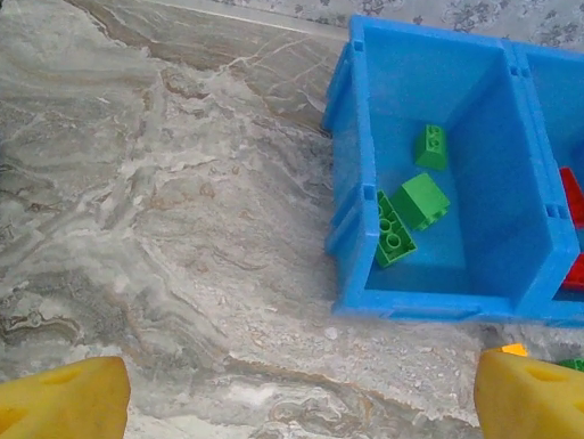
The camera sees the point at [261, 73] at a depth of 47.8 centimetres.
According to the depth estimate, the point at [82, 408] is 7.6 centimetres from the camera.
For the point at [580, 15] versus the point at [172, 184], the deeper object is the point at [580, 15].
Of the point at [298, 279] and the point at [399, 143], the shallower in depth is the point at [298, 279].
